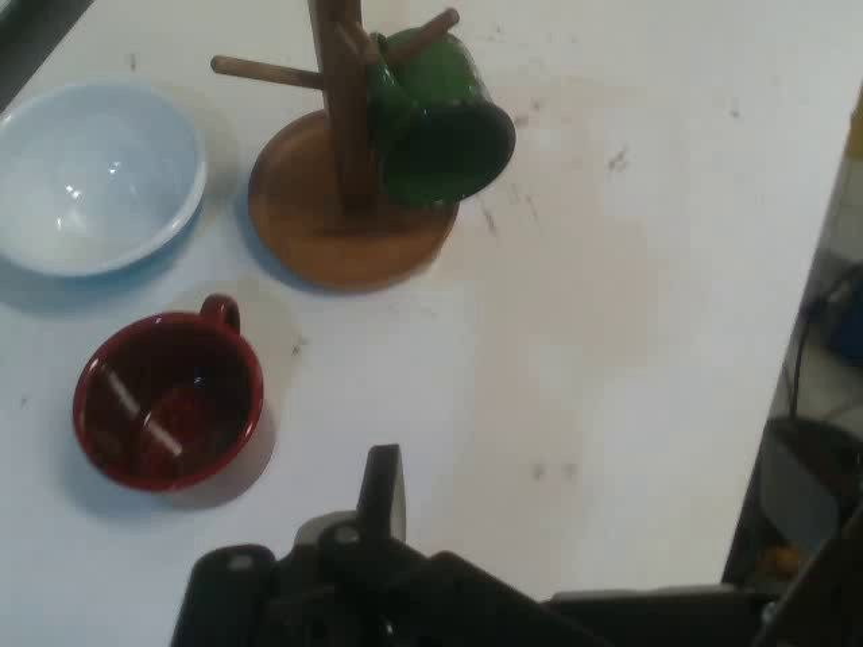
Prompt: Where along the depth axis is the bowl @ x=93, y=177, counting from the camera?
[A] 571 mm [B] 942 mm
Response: [A] 571 mm

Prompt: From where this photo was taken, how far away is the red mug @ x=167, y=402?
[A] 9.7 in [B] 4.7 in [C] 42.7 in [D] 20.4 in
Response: [D] 20.4 in

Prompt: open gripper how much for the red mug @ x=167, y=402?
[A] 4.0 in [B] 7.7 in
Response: [A] 4.0 in

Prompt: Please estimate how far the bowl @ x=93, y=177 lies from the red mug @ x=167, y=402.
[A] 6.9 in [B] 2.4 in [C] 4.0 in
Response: [A] 6.9 in

